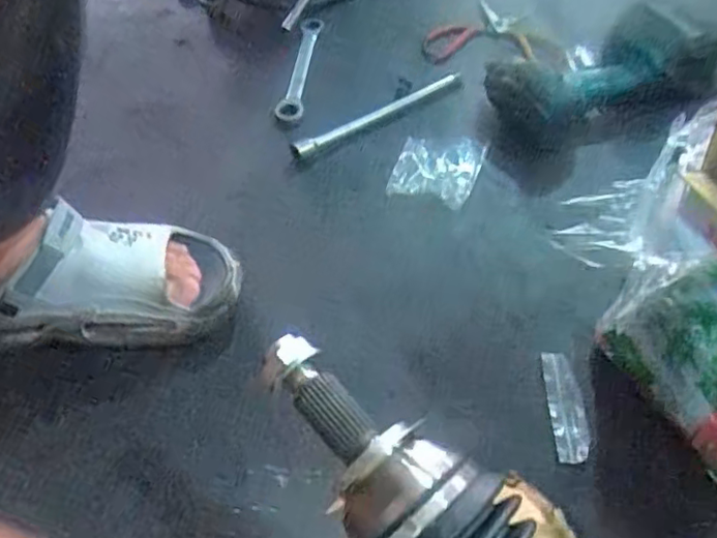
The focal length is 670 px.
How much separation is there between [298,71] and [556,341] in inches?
20.48

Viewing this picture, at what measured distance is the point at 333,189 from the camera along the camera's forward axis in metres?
0.75

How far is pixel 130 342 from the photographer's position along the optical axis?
597 mm

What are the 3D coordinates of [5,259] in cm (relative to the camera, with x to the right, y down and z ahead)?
(-29.0, -0.8, 55.3)

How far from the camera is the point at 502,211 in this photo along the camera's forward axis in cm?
68.8

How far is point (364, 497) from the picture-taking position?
13.24 inches

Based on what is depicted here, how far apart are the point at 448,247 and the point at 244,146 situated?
0.986 ft

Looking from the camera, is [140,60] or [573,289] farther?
[140,60]

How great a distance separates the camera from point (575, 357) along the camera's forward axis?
1.920 feet

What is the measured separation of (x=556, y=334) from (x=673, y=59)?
1.161 ft

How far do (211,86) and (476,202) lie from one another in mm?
427

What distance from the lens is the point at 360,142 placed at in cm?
75.8

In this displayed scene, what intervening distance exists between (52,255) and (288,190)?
28.6 centimetres

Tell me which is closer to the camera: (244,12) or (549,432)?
(549,432)

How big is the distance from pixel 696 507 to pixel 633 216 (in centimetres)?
22.7

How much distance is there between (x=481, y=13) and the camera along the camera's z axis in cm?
95.4

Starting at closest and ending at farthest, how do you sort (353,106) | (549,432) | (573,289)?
(549,432) < (573,289) < (353,106)

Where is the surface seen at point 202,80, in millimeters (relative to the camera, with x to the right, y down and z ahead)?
(-214, -259, 923)

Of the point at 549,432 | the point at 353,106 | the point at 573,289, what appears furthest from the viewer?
the point at 353,106

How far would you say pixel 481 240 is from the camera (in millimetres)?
666

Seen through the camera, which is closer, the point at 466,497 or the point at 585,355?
the point at 466,497

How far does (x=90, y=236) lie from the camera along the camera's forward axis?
0.59 metres

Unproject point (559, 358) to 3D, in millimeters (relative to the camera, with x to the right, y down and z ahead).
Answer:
(175, 78, 588)
